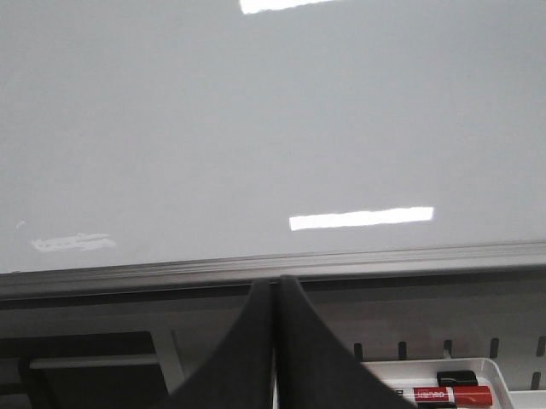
Input: Camera distance of point (124, 47)?
Output: approx. 14.1 inches
Input: What is the distance between the camera and point (485, 106)?
Output: approx. 12.3 inches
Input: Measure point (98, 232) to point (104, 198), straight line.
Output: approx. 1.1 inches
Input: Depth of point (421, 47) from the viewer?
Output: approx. 12.7 inches
Input: In this picture, how far from the camera is point (104, 198)?
Output: approx. 13.5 inches
Input: Which would the camera see as farther away: point (356, 367) or point (307, 293)?
Output: point (307, 293)
Input: Point (98, 232): more than 7 inches from the lens or not?
Output: yes
Input: What's the as-the-crow-flies distance from point (307, 293) to point (485, 106)?
Output: approx. 7.6 inches
